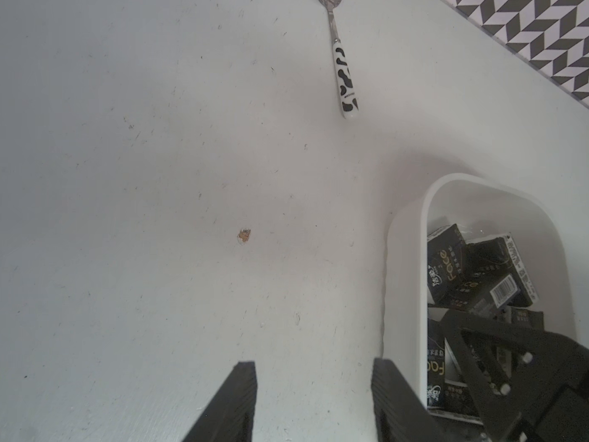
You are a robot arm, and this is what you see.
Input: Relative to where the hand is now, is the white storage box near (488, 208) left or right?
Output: right
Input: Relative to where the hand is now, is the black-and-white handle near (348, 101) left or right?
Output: right
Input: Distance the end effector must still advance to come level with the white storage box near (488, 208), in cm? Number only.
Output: 19
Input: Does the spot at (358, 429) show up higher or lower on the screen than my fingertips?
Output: lower
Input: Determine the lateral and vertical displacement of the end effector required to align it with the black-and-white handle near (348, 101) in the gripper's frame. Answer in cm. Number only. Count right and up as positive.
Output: 6, 4
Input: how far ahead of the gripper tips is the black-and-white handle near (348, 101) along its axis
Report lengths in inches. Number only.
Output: 9
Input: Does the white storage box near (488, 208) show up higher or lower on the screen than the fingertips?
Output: higher
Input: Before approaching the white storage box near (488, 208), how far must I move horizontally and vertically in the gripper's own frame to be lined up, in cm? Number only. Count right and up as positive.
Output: 20, -5
